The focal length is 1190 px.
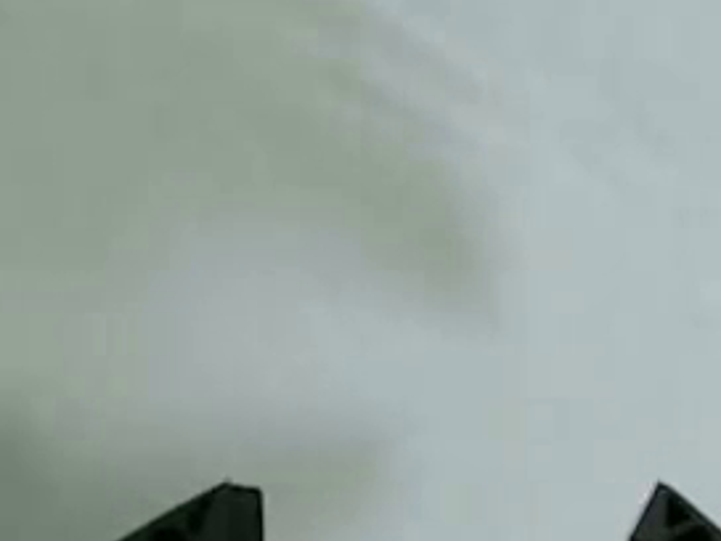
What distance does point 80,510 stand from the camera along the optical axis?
0.527 ft

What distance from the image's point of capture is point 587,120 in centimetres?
14.9

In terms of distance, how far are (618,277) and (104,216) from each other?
0.066 m

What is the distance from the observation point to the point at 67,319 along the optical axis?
0.157 m

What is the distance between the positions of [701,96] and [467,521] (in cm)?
6.1

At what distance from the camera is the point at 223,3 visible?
0.149 m

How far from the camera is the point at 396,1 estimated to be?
0.148m

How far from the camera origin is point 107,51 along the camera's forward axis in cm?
15.1

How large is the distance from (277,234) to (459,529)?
4.6 cm

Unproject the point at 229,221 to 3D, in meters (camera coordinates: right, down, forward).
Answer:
(-0.017, -0.006, 0.153)

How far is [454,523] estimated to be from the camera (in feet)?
0.517

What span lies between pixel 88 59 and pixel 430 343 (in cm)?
5.6

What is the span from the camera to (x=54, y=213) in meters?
0.155

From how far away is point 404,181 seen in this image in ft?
0.496

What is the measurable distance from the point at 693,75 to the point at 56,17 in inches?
3.07

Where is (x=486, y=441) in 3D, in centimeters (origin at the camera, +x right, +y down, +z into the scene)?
(1.6, 2.2, 15.6)

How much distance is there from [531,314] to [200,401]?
0.147 ft

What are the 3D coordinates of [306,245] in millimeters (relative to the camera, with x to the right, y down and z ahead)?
(-7, -3, 153)
